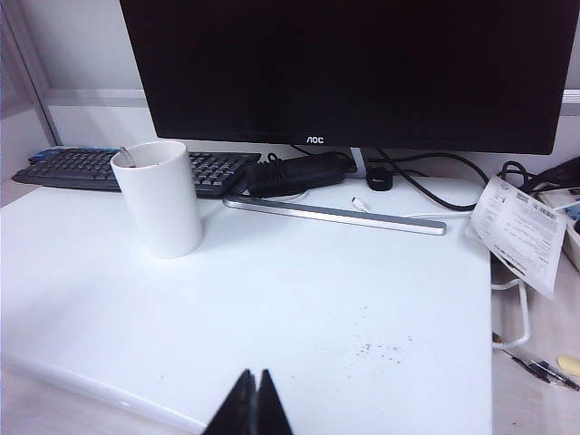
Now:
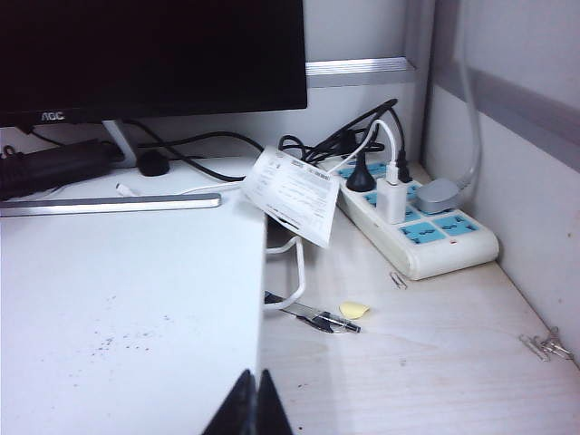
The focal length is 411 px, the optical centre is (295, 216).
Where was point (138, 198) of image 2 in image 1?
[372, 215]
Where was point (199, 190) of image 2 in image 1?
[426, 216]
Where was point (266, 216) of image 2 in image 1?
[491, 254]
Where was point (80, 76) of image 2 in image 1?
[344, 111]
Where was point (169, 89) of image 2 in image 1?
[417, 127]
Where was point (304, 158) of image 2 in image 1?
[525, 186]
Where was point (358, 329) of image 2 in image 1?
[577, 387]
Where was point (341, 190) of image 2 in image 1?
[567, 232]
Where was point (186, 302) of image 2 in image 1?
[424, 328]
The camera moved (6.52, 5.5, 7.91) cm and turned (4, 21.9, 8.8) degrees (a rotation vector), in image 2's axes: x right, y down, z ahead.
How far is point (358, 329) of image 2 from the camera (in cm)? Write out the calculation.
Same point in image 1: (577, 387)
Lens distortion: small
Without the rotation = (577, 387) rotated by (-4, -21.9, -8.8) degrees = (411, 362)
Parallax in x = 411 − 358 = 53 px
Pixels from centre = 411 − 295 = 116 px
Depth = (focal length × move right − pixels from centre × move ahead) ÷ parallax = (411 × 6.52 − 116 × 7.91) ÷ 53 = (2679.72 − 917.56) ÷ 53 = 1762.16 ÷ 53 = 33.2 cm
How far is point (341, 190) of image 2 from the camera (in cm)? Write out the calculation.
Same point in image 1: (567, 232)
Lens distortion: small
Without the rotation = (567, 232) rotated by (-4, -21.9, -8.8) degrees = (381, 232)
Parallax in y = 232 − 190 = 42 px
Pixels from centre = 232 − 216 = 16 px
Depth = (focal length × move down − pixels from centre × move ahead) ÷ parallax = (411 × 5.5 − 16 × 7.91) ÷ 42 = (2260.5 − 126.56) ÷ 42 = 2133.94 ÷ 42 = 50.8 cm
